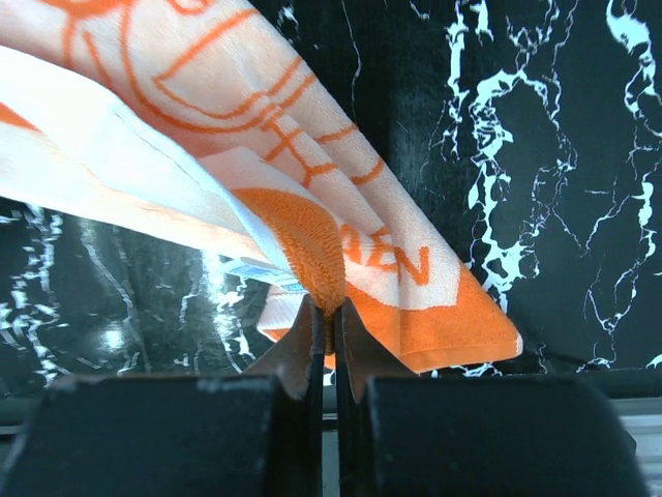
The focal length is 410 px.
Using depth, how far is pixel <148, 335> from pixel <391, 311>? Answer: 7.3 inches
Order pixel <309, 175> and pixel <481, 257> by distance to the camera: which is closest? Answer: pixel <309, 175>
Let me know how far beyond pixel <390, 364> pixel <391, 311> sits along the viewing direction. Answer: 6.9 inches
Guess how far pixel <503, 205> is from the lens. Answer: 10.6 inches
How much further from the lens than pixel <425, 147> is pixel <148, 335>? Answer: 1.9 inches
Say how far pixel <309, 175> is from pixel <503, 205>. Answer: 5.2 inches
